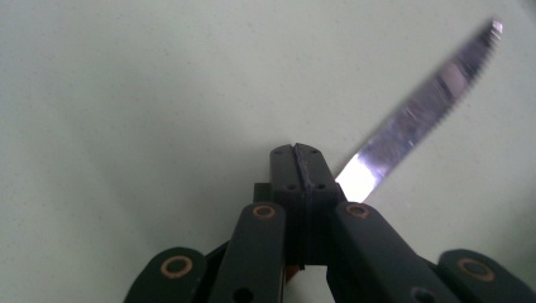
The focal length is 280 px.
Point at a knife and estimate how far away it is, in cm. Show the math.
Pixel: (417, 114)
Opposite edges: (409, 94), (438, 123)
Size in the image = √((438 - 409)² + (123 - 94)²) = 41 px
True size ≈ 1.6 cm
Depth = focal length · true size / size in the image = 280 · 1.6 / 41 = 10.9 cm
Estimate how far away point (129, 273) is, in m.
0.113
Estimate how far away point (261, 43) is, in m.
0.115
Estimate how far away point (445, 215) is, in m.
0.110
